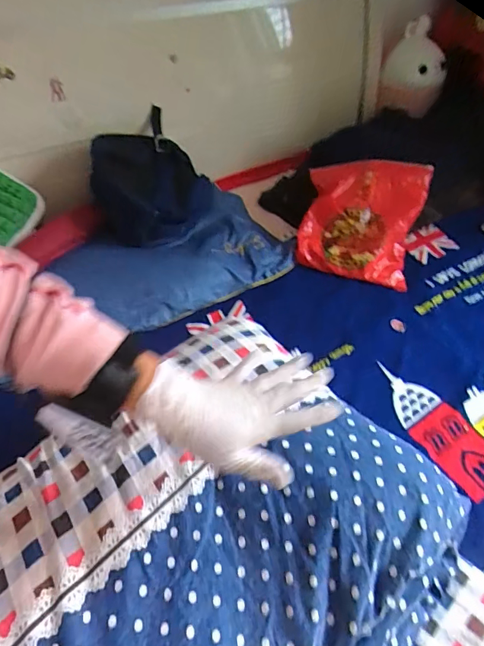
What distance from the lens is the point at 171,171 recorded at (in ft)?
3.368

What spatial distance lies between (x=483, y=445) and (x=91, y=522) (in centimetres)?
62.4

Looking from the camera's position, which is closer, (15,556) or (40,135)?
(15,556)

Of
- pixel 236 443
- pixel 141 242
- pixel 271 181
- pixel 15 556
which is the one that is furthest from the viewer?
pixel 271 181

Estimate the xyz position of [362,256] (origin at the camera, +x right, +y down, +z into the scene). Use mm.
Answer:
(276, -153, 1008)

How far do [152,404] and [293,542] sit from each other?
0.220 meters

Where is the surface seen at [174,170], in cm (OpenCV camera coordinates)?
(-15.9, -35.7, 102.8)

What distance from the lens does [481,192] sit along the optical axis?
1.204m

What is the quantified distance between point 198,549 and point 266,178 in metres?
1.102

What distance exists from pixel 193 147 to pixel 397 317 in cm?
105.3

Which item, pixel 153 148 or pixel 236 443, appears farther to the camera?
pixel 153 148

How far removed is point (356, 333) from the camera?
905 mm

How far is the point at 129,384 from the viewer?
1.174 ft

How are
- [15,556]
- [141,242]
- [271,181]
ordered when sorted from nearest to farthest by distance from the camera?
[15,556]
[141,242]
[271,181]

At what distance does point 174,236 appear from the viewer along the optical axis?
965mm

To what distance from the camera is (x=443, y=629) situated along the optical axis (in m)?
0.488

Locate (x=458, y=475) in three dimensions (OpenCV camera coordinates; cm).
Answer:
(34.6, 24.4, 70.3)

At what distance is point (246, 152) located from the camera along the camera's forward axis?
1.668 meters

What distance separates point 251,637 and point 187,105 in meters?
1.320

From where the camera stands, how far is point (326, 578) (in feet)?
1.400

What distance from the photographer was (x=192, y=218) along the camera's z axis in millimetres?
982

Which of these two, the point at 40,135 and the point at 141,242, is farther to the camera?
the point at 40,135

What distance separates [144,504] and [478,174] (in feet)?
3.923
